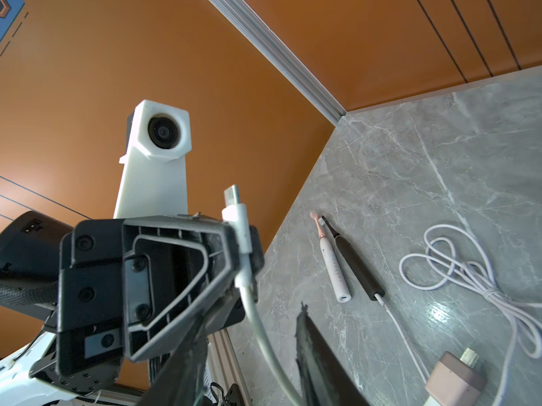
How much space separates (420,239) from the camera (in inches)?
15.02

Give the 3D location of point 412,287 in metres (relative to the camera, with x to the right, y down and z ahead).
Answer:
(0.206, 0.116, 0.357)

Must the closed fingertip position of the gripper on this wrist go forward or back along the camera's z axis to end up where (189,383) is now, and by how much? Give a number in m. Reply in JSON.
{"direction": "back", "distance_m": 0.023}

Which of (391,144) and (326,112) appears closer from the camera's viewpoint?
(391,144)

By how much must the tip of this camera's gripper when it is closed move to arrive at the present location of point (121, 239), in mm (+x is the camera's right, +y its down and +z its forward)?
(-73, -30, 20)

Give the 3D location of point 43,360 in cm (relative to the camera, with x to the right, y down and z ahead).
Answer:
(-21.0, 13.6, 19.5)

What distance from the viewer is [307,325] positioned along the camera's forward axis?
0.09 meters

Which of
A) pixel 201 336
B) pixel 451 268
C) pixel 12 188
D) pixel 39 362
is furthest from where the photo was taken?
pixel 12 188

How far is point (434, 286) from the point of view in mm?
333

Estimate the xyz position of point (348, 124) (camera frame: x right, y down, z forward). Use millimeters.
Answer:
(221, -214, 680)

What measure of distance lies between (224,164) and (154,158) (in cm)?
51.6

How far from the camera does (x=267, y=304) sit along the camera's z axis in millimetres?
583

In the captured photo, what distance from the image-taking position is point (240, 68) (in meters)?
0.62

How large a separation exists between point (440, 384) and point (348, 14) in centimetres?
57.5

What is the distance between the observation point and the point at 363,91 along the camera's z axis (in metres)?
0.64

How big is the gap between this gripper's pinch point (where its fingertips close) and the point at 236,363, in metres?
0.57

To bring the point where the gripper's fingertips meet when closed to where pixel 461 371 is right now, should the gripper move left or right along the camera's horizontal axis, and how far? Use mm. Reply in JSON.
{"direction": "right", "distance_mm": 201}

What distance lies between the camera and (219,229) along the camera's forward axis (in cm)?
7.9

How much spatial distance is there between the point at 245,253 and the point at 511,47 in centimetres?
55.4

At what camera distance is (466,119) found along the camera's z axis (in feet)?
1.36

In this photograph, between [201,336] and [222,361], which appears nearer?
[201,336]

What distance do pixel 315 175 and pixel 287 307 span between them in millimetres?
353

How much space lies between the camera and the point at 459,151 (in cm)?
40.0

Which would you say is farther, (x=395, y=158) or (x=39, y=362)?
(x=395, y=158)

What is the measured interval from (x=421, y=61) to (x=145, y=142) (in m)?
0.56

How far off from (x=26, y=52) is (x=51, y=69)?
0.05 meters

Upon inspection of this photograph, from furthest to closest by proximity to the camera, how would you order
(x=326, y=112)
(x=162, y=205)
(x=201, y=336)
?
(x=326, y=112) > (x=162, y=205) > (x=201, y=336)
